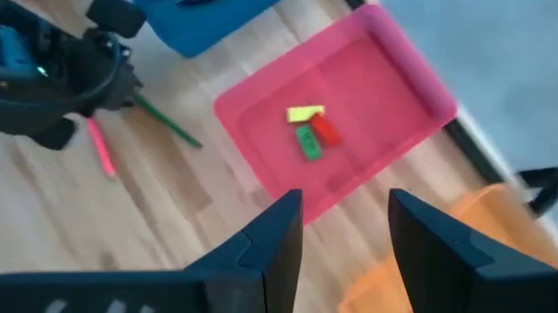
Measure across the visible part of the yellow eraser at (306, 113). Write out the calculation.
Physical span ≈ 5.2 cm
Edges: (287, 115), (324, 112)
Span in the image = √((324 - 287)² + (115 - 112)²) = 37 px
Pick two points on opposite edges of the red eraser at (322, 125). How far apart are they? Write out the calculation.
Physical span ≈ 5.1 cm
Edges: (313, 115), (337, 144)
Span in the image = √((337 - 313)² + (144 - 115)²) = 38 px
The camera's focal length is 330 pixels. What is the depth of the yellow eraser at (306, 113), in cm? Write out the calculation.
Distance = focal length · physical span / span in the image = 330 · 5.2 / 37 = 46.4 cm
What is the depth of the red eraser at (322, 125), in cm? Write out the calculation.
Distance = focal length · physical span / span in the image = 330 · 5.1 / 38 = 44.3 cm
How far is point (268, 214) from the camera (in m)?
0.084
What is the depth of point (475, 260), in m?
0.062
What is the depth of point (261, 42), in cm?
48.2
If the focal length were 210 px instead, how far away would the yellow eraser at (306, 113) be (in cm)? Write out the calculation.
Distance = focal length · physical span / span in the image = 210 · 5.2 / 37 = 29.5 cm
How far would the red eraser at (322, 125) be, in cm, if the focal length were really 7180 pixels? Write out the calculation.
Distance = focal length · physical span / span in the image = 7180 · 5.1 / 38 = 963.6 cm
